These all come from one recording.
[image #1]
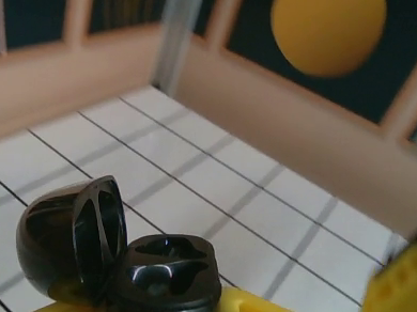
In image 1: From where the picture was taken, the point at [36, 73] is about 596 millimeters away.
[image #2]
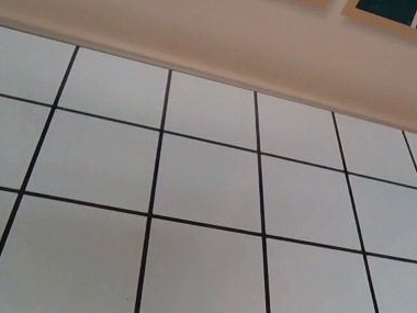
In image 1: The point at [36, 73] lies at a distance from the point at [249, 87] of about 392 millimeters.
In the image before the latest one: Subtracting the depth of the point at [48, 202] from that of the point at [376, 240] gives 574 millimeters.
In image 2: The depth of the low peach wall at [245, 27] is 493 millimeters.
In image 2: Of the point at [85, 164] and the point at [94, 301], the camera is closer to the point at [94, 301].
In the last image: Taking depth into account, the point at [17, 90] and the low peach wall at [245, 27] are 245 millimeters apart.
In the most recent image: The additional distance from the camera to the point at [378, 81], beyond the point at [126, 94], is 86 millimeters.
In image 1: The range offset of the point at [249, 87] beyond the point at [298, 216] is 172 millimeters.
